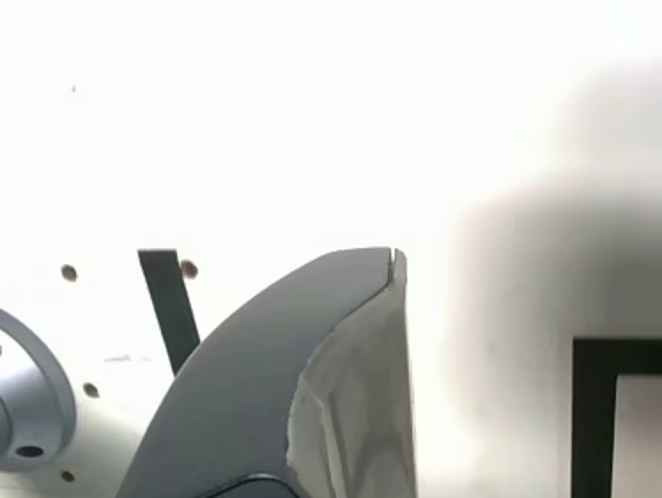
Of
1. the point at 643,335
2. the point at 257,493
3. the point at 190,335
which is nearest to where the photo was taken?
the point at 257,493

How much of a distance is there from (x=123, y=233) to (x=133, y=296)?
0.032 metres

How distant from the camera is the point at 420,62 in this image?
25.4 centimetres

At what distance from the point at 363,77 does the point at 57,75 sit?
0.131 meters

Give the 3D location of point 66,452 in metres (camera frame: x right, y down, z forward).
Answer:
(-0.148, 0.115, 0.391)

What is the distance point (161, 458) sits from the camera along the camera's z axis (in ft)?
0.264

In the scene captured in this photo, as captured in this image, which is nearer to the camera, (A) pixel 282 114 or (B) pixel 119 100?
(A) pixel 282 114

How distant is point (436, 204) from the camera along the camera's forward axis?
0.890 ft

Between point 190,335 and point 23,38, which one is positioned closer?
point 23,38

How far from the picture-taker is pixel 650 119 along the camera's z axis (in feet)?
0.772

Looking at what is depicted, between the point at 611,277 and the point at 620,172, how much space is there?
0.135 feet

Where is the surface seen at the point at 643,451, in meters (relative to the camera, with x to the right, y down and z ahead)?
(0.135, 0.087, 0.281)

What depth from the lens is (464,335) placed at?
287 mm

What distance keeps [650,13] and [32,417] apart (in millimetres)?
335

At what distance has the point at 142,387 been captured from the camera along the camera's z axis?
0.355 m

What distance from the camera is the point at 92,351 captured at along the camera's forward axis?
0.356m

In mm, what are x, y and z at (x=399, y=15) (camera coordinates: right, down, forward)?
(25, -82, 251)

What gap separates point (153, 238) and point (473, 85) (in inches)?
6.16

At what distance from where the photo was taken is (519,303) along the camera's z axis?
27.5cm

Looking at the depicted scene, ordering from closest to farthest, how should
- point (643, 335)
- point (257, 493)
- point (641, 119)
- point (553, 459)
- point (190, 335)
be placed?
1. point (257, 493)
2. point (641, 119)
3. point (643, 335)
4. point (553, 459)
5. point (190, 335)

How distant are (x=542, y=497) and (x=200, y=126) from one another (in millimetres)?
223

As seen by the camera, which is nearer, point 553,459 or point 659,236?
point 659,236

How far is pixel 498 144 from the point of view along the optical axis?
0.255 m
